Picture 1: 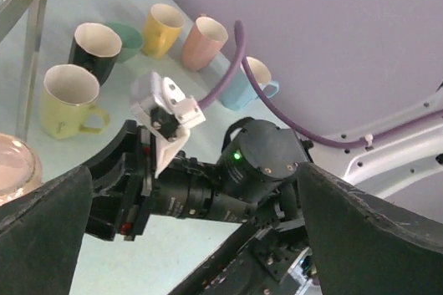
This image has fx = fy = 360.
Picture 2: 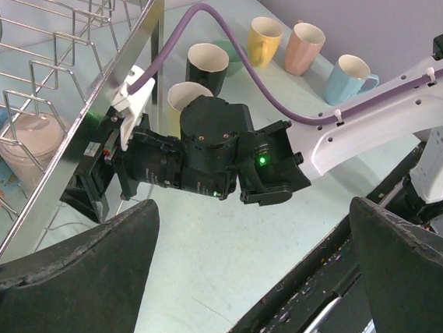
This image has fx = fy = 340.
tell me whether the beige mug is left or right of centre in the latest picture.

right

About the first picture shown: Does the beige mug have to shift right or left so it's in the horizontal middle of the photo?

right

